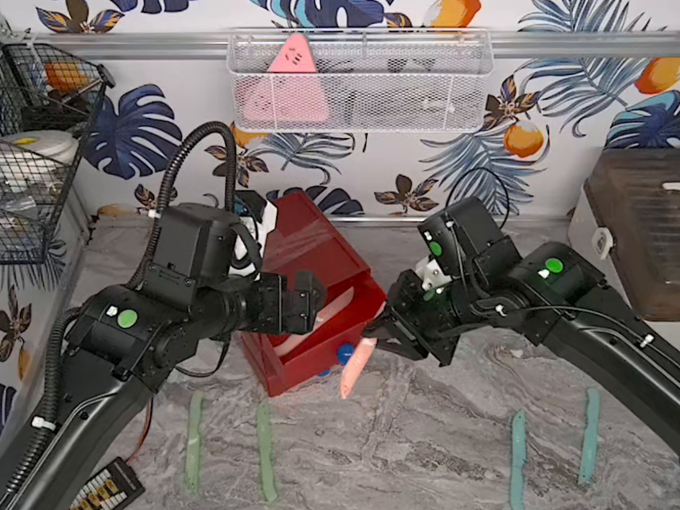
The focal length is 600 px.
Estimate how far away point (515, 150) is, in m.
1.150
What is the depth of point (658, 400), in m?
0.465
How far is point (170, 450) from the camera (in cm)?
92.7
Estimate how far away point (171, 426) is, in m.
0.956
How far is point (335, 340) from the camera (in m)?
0.801
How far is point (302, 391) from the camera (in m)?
0.994
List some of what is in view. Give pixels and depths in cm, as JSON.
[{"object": "left yellow connector board", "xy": [131, 487], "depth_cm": 87.6}]
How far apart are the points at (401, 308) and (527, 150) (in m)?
0.655
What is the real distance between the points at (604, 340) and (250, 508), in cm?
59.0
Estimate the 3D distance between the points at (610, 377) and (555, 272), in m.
0.097
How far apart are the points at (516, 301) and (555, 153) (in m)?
0.741
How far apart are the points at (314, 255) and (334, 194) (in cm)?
37.6
